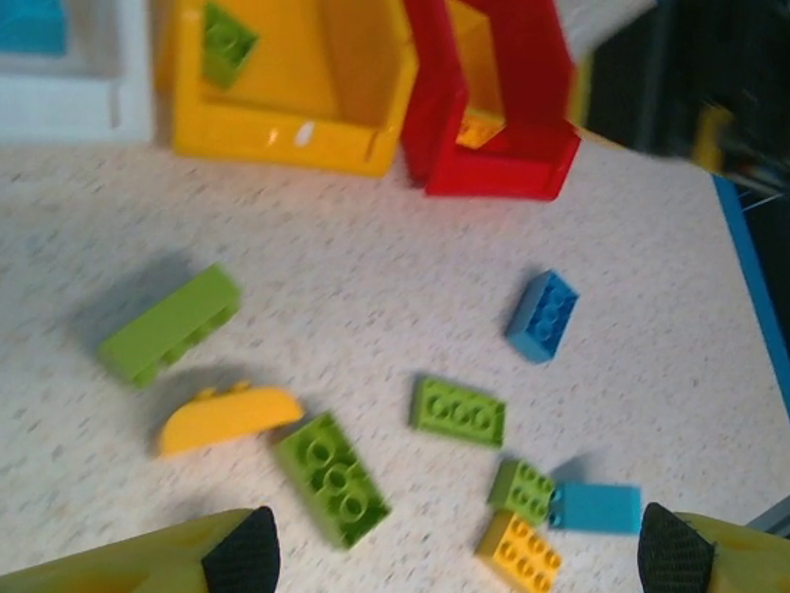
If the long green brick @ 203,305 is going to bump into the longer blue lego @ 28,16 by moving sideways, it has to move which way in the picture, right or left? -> left
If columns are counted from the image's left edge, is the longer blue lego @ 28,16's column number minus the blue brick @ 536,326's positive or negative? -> negative
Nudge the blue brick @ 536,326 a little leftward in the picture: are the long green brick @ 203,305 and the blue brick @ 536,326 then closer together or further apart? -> closer together
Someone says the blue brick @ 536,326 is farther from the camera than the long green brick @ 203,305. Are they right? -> yes
